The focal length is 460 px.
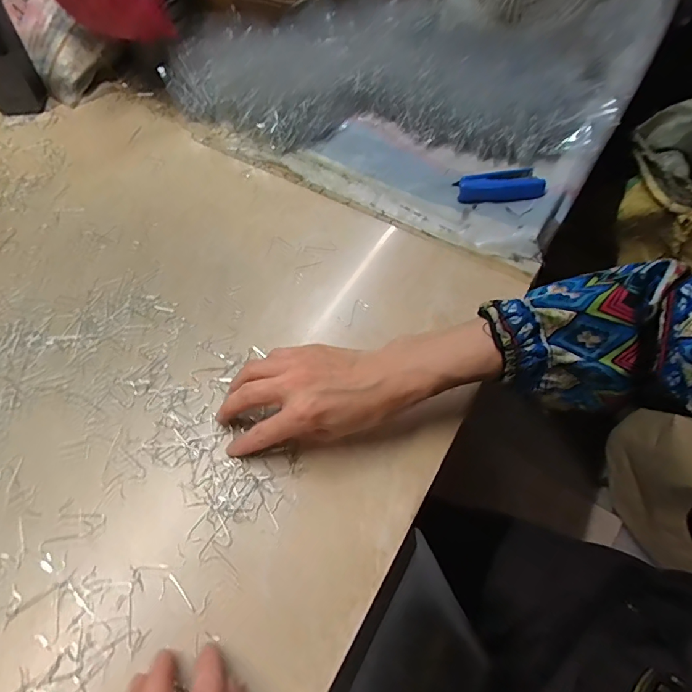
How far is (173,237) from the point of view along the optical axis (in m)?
0.50

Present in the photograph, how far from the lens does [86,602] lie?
31.0 centimetres

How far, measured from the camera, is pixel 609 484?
1.05 m

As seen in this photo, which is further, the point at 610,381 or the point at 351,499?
the point at 351,499

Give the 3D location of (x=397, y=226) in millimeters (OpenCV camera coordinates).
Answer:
(58, -135, 519)

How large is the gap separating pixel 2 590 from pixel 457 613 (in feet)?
1.10

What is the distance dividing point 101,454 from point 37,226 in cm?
28.6

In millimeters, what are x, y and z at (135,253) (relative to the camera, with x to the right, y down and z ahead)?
(-220, -96, 480)

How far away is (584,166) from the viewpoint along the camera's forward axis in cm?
56.9

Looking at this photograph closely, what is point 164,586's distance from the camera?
319mm

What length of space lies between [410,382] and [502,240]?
0.25m

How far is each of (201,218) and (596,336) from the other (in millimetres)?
412

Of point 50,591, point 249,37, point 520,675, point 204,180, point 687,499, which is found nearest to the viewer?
point 50,591

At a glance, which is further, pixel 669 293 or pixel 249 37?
pixel 249 37

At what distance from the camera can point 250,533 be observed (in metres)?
0.34

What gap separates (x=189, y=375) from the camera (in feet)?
1.33

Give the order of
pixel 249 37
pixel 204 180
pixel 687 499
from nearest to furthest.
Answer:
1. pixel 204 180
2. pixel 249 37
3. pixel 687 499

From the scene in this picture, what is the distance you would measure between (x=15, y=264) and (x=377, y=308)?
369 mm

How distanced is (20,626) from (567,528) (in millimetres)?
1102

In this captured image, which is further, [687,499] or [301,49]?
[687,499]

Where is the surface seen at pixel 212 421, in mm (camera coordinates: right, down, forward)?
(-112, 63, 385)

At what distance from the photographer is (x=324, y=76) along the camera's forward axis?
1.970 feet

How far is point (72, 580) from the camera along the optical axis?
31.7 cm
